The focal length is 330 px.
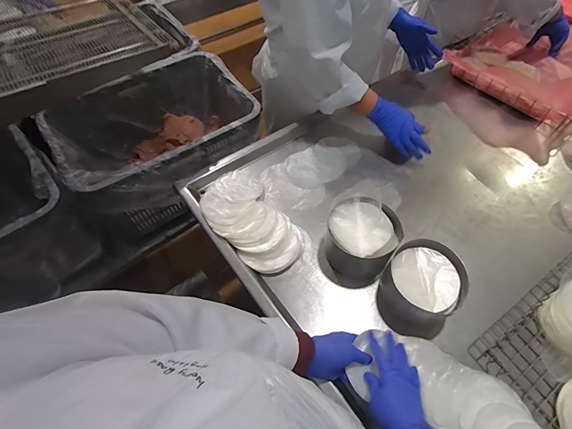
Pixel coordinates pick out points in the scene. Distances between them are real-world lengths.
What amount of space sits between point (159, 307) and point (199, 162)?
573 mm

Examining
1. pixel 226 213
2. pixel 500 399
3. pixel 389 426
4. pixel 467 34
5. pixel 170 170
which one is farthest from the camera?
pixel 467 34

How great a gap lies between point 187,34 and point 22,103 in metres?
0.615

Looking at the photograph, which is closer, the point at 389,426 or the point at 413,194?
the point at 389,426

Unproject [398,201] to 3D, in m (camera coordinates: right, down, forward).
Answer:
(0.280, -0.032, 0.791)

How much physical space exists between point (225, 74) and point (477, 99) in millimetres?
806

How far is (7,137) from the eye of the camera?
0.895 meters

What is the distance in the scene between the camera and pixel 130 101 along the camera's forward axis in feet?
3.452

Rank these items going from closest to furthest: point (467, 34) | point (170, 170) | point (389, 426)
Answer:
point (389, 426) → point (170, 170) → point (467, 34)

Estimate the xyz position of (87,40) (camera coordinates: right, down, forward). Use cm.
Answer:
(-48.6, -43.0, 84.1)

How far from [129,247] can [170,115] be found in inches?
18.28

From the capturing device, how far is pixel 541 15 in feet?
3.230

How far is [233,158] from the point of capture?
2.850ft

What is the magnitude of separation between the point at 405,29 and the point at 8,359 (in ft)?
3.753

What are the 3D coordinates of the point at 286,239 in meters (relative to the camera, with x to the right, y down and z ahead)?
(0.004, 0.055, 0.715)

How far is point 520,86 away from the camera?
3.075ft

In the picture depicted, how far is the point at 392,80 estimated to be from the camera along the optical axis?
3.416 feet

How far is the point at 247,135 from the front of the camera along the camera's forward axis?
0.956m

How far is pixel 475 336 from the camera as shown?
61.6 cm

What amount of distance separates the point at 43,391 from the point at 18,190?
1058mm

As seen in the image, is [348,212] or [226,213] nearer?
[348,212]

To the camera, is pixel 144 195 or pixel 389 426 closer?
pixel 389 426

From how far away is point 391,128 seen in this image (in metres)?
0.809
